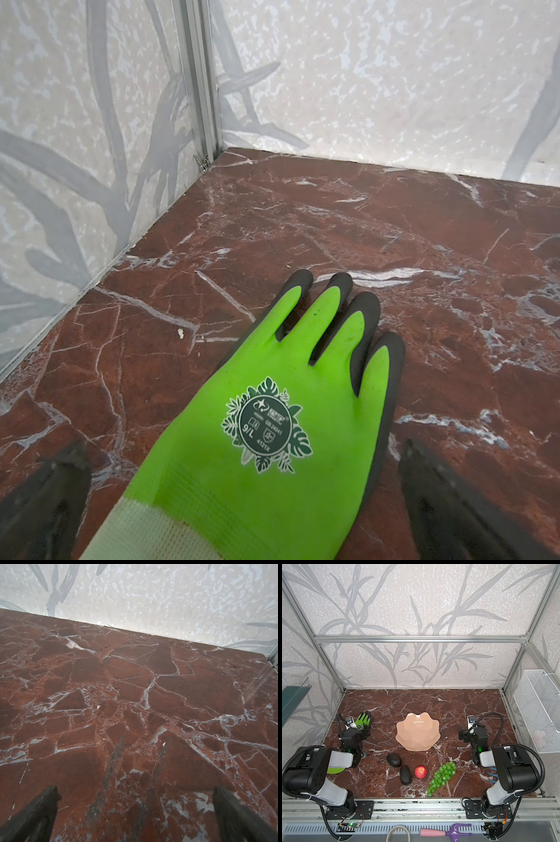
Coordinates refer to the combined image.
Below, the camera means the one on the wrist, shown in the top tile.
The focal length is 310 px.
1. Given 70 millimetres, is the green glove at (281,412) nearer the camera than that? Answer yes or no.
No.
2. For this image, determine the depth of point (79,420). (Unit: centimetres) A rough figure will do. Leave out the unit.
18
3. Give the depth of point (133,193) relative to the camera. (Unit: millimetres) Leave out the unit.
364
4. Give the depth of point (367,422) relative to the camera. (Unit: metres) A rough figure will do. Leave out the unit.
0.17
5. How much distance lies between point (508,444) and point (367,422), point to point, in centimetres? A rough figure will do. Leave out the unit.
8
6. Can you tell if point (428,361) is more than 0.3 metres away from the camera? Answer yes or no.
No.
